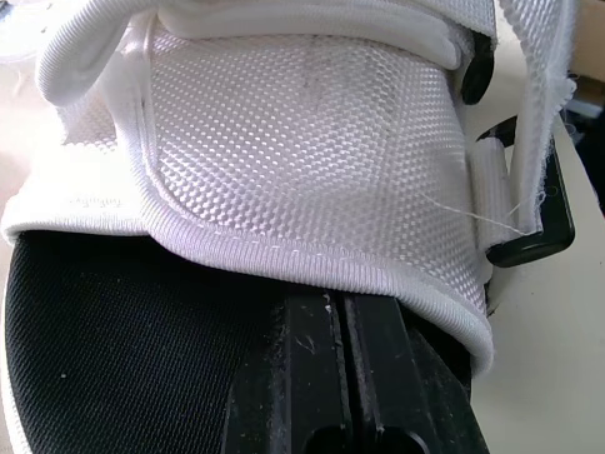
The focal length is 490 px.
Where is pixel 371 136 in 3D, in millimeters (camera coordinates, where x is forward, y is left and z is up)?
(98, -13, 18)

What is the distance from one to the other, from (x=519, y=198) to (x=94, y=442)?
0.093 m

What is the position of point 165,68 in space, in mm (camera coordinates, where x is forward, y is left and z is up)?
(102, 28, 33)

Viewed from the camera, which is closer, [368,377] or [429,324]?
[368,377]

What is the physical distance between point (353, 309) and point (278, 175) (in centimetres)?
3.0

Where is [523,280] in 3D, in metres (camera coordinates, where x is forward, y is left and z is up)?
(0.140, -0.062, -0.015)

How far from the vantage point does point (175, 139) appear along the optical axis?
9.4cm

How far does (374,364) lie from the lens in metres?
0.064

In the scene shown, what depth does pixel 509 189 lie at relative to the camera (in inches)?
4.22

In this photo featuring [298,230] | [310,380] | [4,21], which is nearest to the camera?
[310,380]

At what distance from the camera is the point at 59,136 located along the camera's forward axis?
112 millimetres

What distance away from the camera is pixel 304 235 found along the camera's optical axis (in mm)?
85

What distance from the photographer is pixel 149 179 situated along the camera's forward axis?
0.293 feet

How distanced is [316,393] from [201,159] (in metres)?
0.049

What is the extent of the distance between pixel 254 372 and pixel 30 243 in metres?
0.075

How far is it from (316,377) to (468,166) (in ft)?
0.224

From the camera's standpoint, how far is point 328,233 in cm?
8.6

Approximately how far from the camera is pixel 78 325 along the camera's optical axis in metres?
0.093

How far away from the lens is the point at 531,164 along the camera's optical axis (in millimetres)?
99

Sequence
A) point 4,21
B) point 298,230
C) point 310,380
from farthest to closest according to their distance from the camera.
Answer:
point 4,21 > point 298,230 > point 310,380

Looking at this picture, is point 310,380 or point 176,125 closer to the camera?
point 310,380

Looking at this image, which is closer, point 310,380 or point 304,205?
point 310,380
